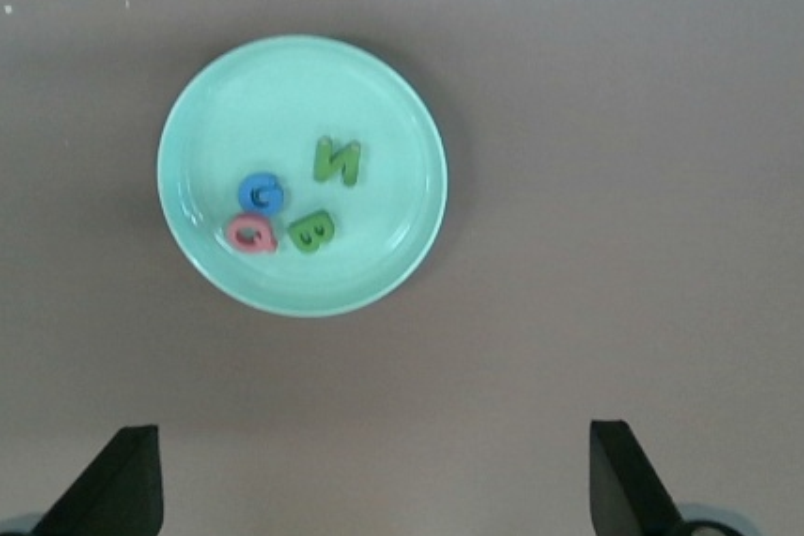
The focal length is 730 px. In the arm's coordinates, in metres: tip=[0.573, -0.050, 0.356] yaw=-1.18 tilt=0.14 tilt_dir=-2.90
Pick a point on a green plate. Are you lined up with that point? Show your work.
Green plate: at (258, 111)
Where the gripper would land: (413, 129)
Error right in the picture ~ -0.107 m
Error up in the picture ~ 0.013 m
Picture right, in the arm's axes = (cos(yaw), sin(yaw)) = (cos(-1.18), sin(-1.18)) = (0.381, -0.925)
Picture up, in the arm's axes = (-sin(yaw), cos(yaw)) = (0.925, 0.381)
Move = error right * picture right + error up * picture up = -0.107 * (0.381, -0.925) + 0.013 * (0.925, 0.381) = (-0.029, 0.104) m
Target = tip + move = (0.573, -0.050) + (-0.029, 0.104) = (0.544, 0.054) m
Distance to move = sqrt((-0.029)**2 + 0.104**2) = 0.108 m
Lined up (within 0.02 m)? 0.108 >= 0.02, so no
